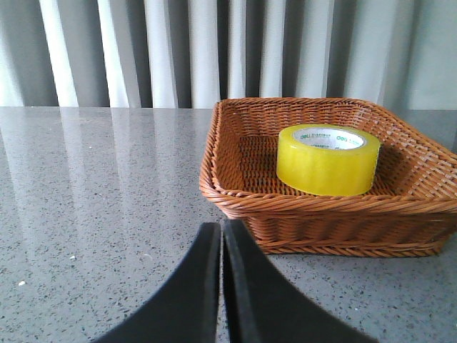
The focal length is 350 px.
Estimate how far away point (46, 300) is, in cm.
25.7
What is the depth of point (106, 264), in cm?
29.4
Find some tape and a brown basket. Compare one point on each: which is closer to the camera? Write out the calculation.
Tape: at (324, 158), depth ~ 35.5 cm
Brown basket: at (405, 217), depth ~ 26.0 cm
Comparison: 26.0 < 35.5
Answer: brown basket
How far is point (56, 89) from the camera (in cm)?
78.0
